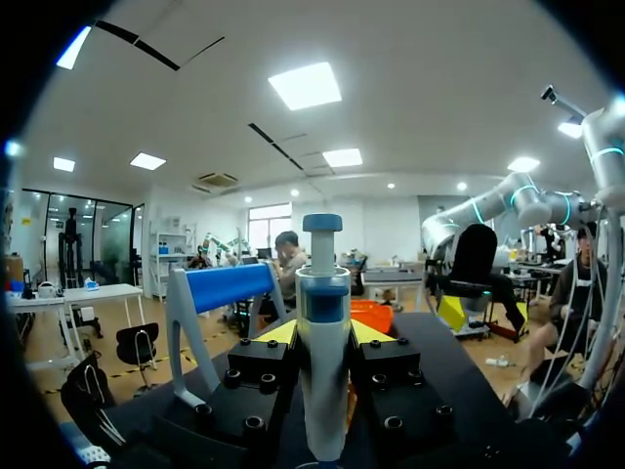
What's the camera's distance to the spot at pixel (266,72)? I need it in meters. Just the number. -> 1.37
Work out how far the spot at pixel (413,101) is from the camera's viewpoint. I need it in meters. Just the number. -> 1.76
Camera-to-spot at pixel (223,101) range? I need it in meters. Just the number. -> 1.65
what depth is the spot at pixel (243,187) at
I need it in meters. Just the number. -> 4.64
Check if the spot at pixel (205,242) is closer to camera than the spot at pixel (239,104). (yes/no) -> no
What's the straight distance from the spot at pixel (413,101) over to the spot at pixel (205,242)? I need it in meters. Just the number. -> 3.29
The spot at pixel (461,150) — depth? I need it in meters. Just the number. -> 2.66
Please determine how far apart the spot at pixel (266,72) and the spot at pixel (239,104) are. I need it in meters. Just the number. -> 0.56
